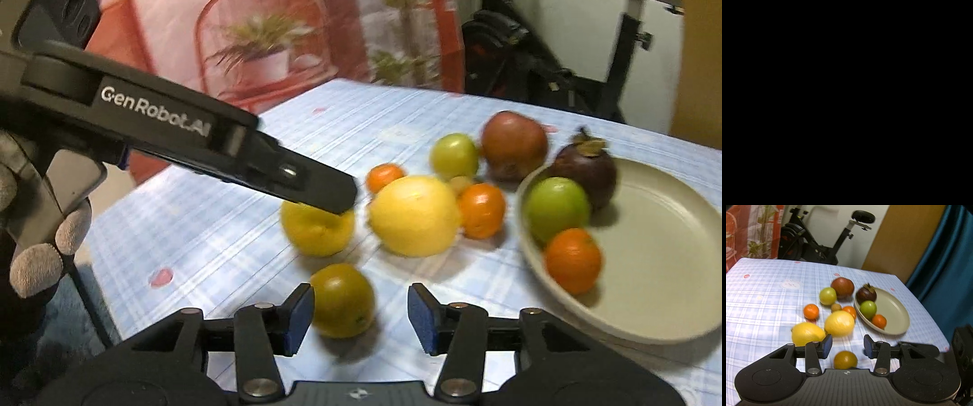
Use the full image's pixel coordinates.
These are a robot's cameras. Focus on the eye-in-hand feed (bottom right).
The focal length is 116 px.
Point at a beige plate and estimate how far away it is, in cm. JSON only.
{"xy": [897, 311], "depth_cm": 38.6}
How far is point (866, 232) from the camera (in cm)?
108.7
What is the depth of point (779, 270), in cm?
35.9
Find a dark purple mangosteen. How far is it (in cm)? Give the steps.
Location: (866, 295)
Opposite edges: (855, 296), (875, 291)
Size in pixels = √((875 - 855)² + (296 - 291)²) = 21 px
Physical size ≈ 6.1 cm
Distance from the camera = focal length × physical size / size in pixels = 116 × 6.1 / 21 = 33.7 cm
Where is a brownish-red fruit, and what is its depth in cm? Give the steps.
Location: (842, 287)
Opposite edges: (837, 277), (849, 297)
Size in pixels = √((849 - 837)² + (297 - 277)²) = 23 px
Physical size ≈ 6.6 cm
Distance from the camera = focal length × physical size / size in pixels = 116 × 6.6 / 23 = 33.3 cm
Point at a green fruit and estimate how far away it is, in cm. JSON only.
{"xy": [868, 309], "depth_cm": 29.2}
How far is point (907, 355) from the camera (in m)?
0.072
